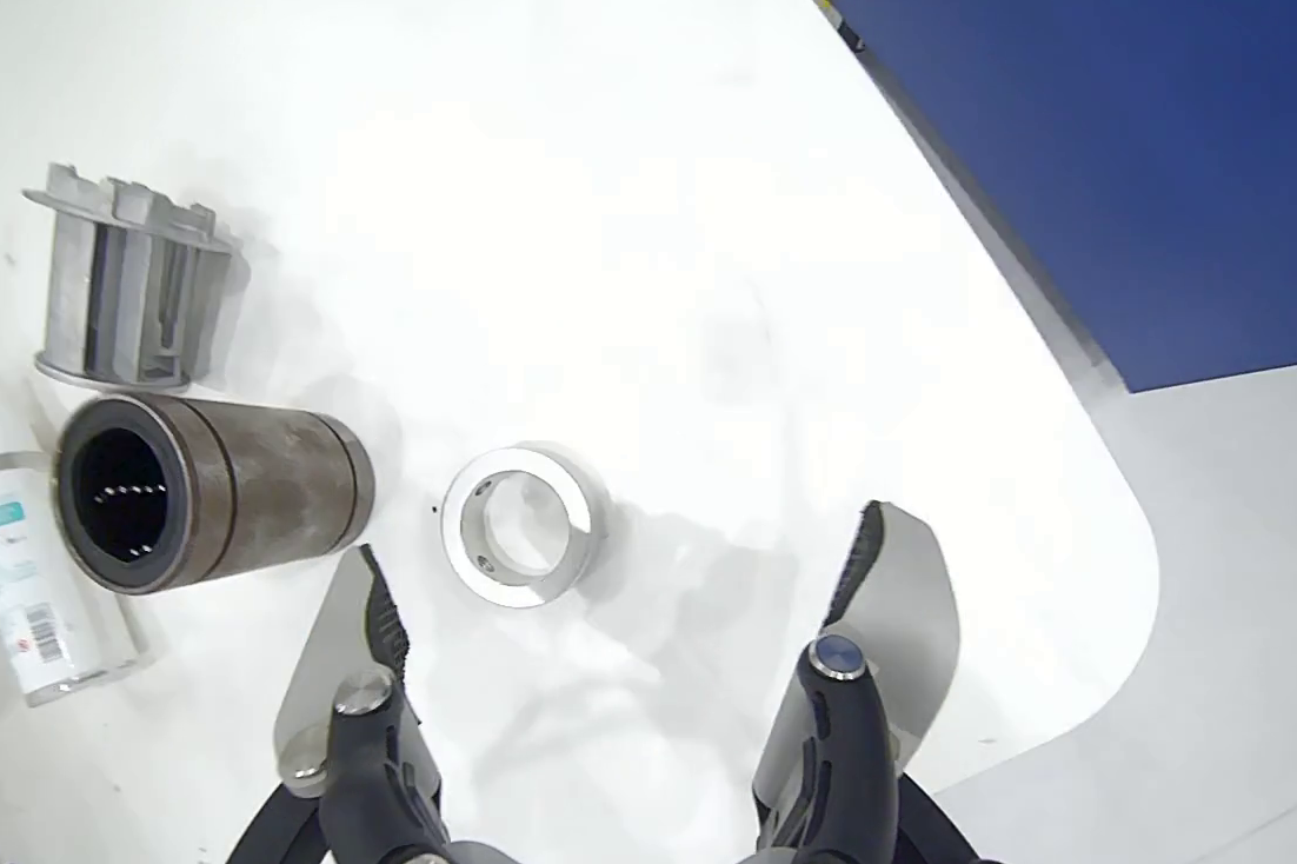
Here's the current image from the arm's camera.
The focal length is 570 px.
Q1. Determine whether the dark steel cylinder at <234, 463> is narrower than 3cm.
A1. no

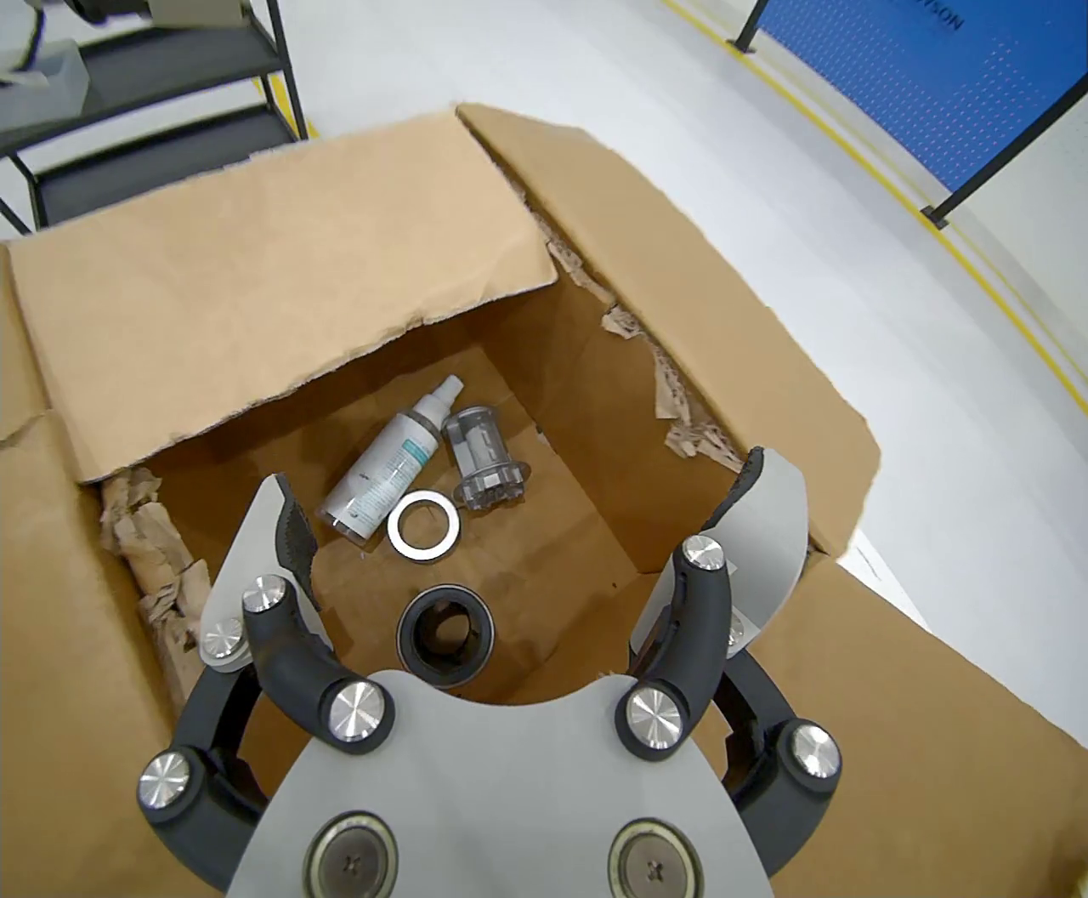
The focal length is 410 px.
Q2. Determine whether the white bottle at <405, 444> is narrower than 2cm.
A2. no

